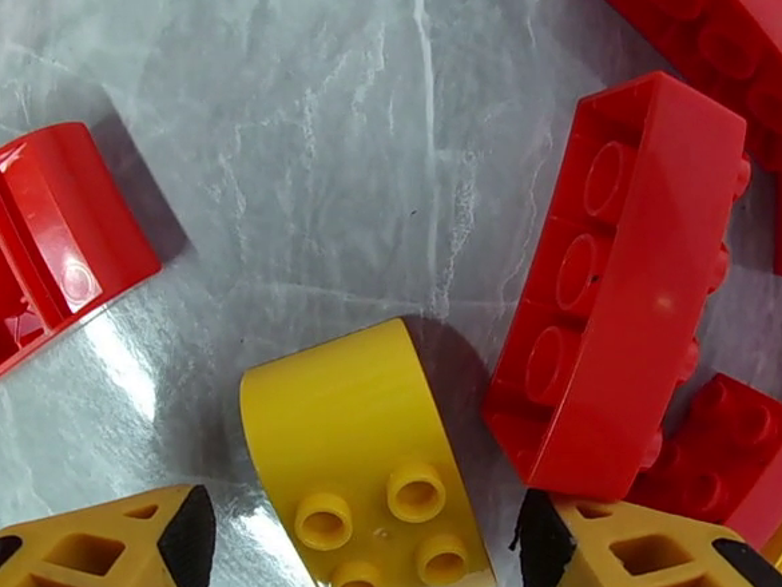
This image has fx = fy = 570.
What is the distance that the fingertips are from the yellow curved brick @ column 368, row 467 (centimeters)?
1.3 cm
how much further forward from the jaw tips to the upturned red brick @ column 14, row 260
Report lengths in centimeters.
0.9 cm
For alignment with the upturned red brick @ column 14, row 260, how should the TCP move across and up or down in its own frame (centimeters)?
Left by 5.8 cm / up by 4.6 cm
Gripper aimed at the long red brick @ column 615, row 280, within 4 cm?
No
